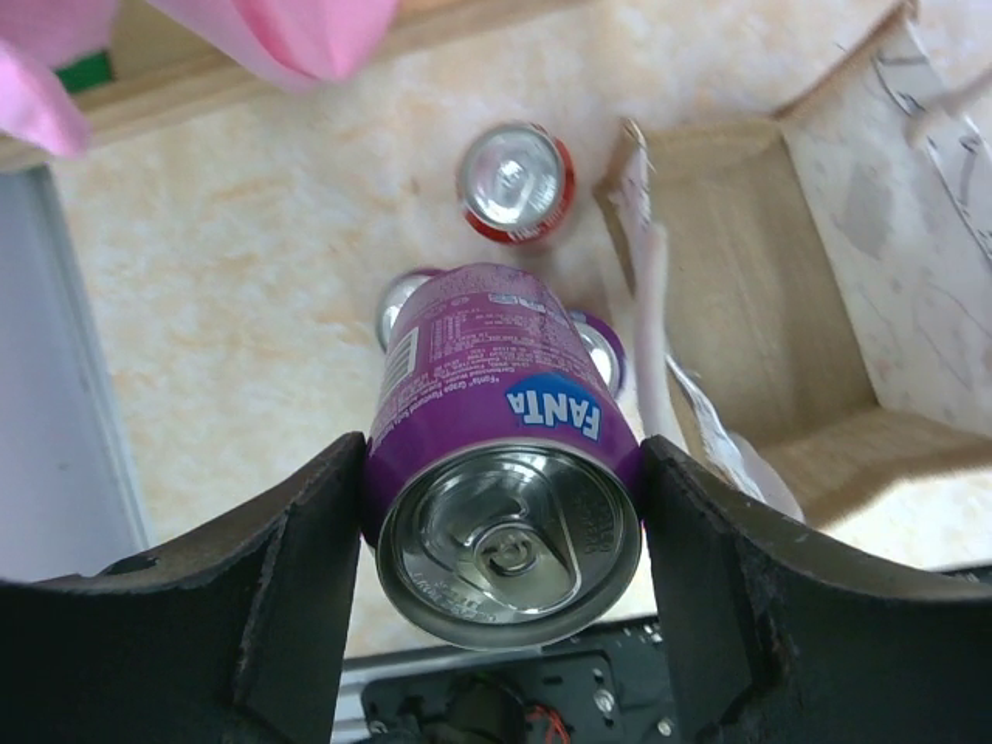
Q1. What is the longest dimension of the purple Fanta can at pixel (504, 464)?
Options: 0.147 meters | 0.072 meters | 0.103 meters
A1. 0.103 meters

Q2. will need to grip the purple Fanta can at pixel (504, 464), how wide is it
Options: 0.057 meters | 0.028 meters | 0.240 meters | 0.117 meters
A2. 0.057 meters

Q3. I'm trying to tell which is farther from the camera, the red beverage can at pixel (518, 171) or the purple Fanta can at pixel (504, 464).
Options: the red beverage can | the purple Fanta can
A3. the red beverage can

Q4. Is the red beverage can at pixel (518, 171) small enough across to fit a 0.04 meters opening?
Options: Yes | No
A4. No

